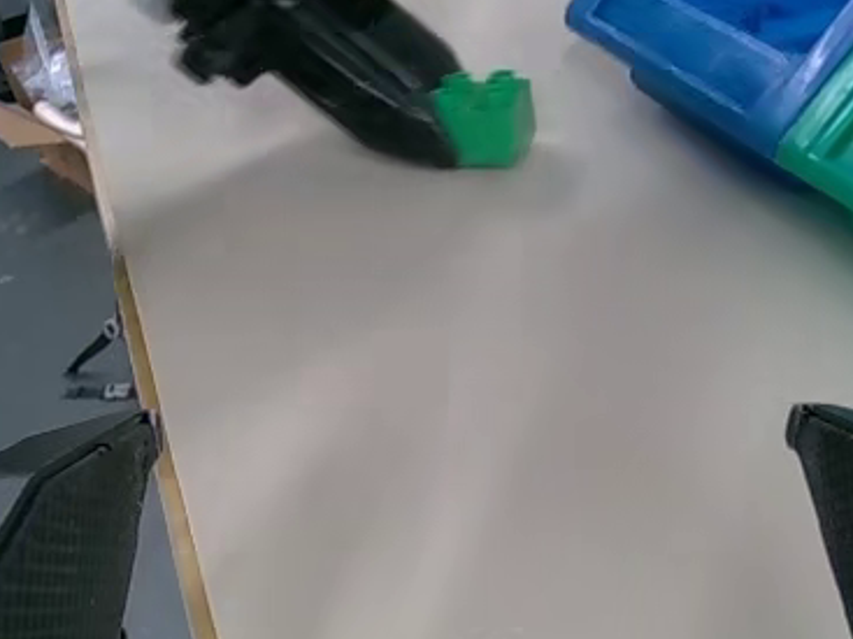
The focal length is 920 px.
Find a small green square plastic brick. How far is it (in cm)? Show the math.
Pixel: (486, 117)
Edge pixels: (440, 118), (533, 118)
Apparent size = 533 - 440 = 93 px
Physical size ≈ 3.2 cm
Depth = focal length * physical size / apparent size = 920 * 3.2 / 93 = 31.7 cm
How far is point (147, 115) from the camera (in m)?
0.355
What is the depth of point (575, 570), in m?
0.191
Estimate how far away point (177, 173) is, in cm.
32.1
